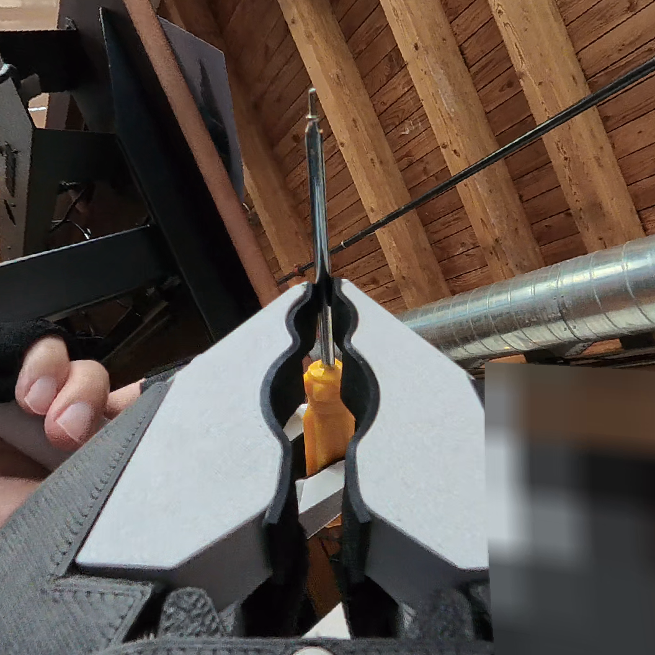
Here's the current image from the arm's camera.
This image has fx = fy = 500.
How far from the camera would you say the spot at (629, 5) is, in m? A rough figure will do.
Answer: around 2.1 m
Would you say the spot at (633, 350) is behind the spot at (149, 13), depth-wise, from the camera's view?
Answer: yep
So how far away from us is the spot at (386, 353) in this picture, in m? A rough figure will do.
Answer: around 0.1 m
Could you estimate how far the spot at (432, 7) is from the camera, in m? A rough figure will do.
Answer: around 2.6 m
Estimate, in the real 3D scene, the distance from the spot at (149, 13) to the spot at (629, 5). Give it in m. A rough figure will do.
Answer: around 2.3 m
